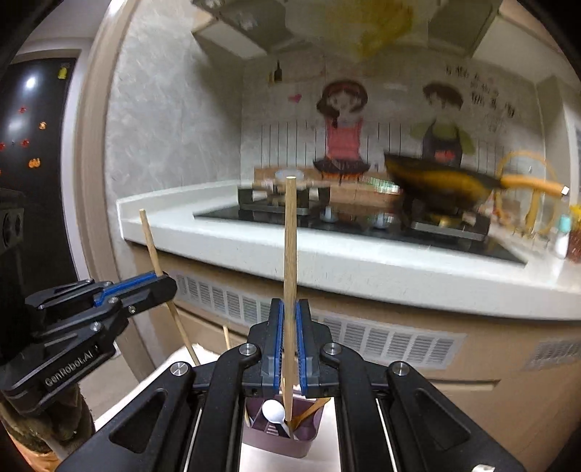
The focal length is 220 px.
Could you tell me how far apart point x=132, y=219 and the white spoon at x=273, y=410 really are? Roughly is fine. Tell me briefly. -> Approximately 56 cm.
Which is farther out, the white spoon at x=273, y=410 or point x=366, y=176? Tell me briefly. -> Probably point x=366, y=176.
Say the depth of point x=385, y=348. Roughly is fine. Tell me briefly. -> I'd say 31 cm.
Need depth of point x=132, y=219 from the camera. Roughly is fine. Tell me briefly. -> Depth: 49 cm.
Compare the depth of point x=425, y=199 and point x=121, y=192. Which is farther? Tell me briefly. -> Probably point x=121, y=192.
Checking: how far is point x=108, y=260 from my camera right now? Roughly is fine. Tell me briefly. -> Roughly 46 cm.
